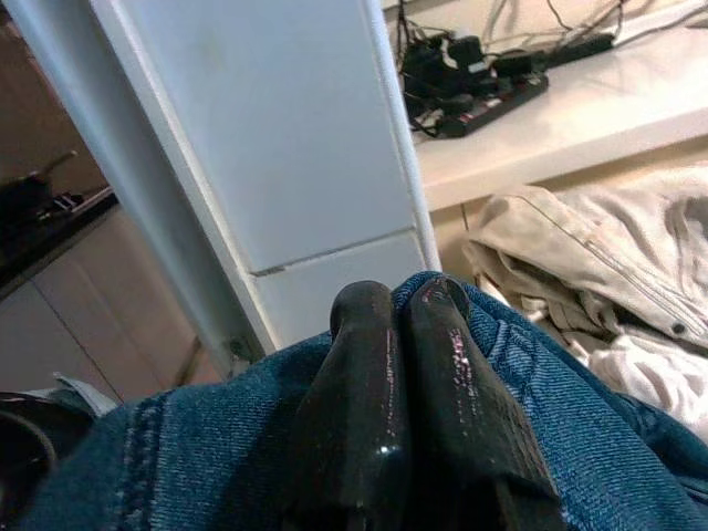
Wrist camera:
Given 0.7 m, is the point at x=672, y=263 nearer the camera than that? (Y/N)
Y.
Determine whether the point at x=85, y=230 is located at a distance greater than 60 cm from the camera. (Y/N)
Y.
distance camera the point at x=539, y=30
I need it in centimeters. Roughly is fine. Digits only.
85
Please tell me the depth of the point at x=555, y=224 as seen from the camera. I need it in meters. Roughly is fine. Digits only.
0.40
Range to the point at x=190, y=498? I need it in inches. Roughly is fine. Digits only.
3
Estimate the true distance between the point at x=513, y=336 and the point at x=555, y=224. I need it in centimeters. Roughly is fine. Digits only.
33
